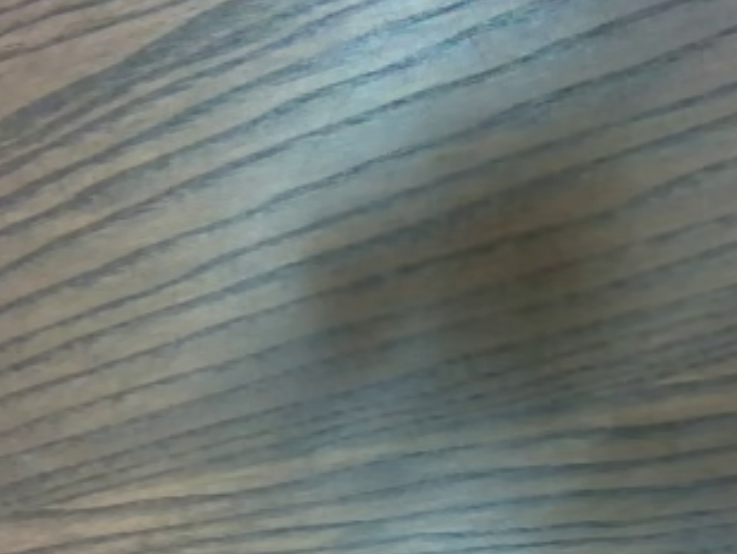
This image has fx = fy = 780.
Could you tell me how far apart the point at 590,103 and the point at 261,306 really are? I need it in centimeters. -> 9.7 cm
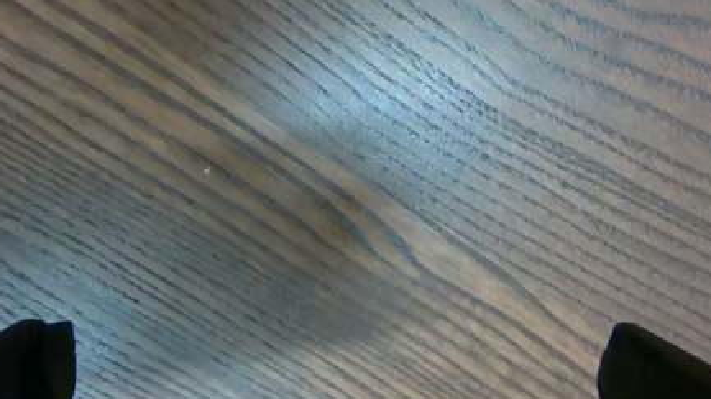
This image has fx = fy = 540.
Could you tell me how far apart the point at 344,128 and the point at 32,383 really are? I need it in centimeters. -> 10.2 cm
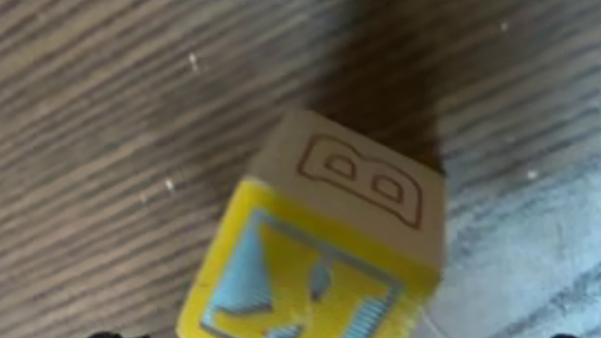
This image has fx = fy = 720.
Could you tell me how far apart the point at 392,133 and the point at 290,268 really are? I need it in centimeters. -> 3.3 cm
